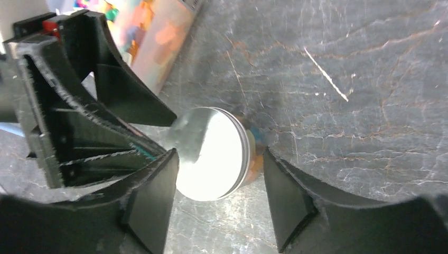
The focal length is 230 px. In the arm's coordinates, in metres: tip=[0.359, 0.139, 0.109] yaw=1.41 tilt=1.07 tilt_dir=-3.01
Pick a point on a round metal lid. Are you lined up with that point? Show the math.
Round metal lid: at (204, 135)
Spot straight below the gripper: (241, 153)
Offset right in the image ≈ -0.033 m
Offset up in the image ≈ 0.016 m
Image right, in the arm's axes = (cos(yaw), sin(yaw)) = (cos(1.41), sin(1.41)) = (0.160, 0.987)
Image up, in the arm's axes = (-sin(yaw), cos(yaw)) = (-0.987, 0.160)
Move = offset right · image right + offset up · image up = -0.033 · (0.160, 0.987) + 0.016 · (-0.987, 0.160) = (-0.021, -0.030) m
New position = tip + move = (0.359, 0.139) + (-0.021, -0.030) = (0.338, 0.109) m
Distance to move = √((-0.021)² + (-0.030)²) = 0.037 m
Lined up (within 0.02 m)? 0.037 ≥ 0.02, so no
